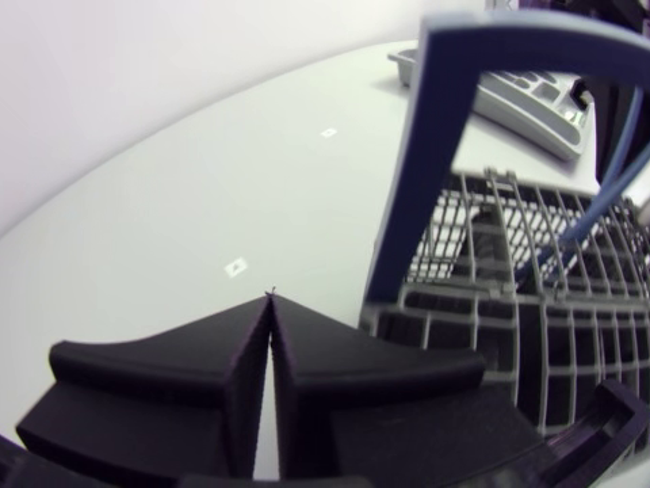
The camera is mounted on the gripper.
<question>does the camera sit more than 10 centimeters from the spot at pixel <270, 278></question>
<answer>yes</answer>
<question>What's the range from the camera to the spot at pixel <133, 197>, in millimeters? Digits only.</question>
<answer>352</answer>
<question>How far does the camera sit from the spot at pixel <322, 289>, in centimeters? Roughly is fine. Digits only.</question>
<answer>25</answer>
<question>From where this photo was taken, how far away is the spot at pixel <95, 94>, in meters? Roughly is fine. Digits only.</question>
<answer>0.36</answer>
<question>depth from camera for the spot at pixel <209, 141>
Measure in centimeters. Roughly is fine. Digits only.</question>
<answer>42</answer>
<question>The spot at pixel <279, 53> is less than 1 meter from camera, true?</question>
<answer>yes</answer>
